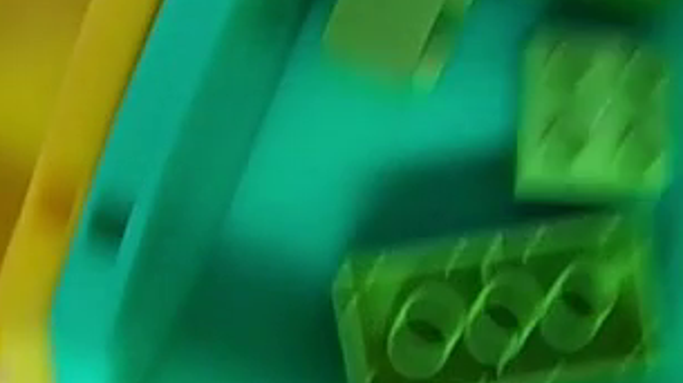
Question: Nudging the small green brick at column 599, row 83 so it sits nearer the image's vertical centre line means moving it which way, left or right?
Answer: left

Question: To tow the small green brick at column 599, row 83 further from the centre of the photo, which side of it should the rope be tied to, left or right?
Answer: right

